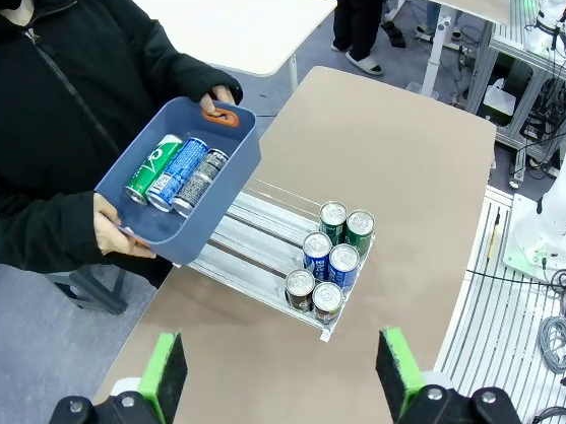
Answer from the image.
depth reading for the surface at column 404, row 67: 243 cm
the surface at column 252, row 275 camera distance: 76 cm
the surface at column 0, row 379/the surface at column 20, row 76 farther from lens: the surface at column 0, row 379
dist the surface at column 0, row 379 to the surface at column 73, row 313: 67 cm
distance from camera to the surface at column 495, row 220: 93 cm
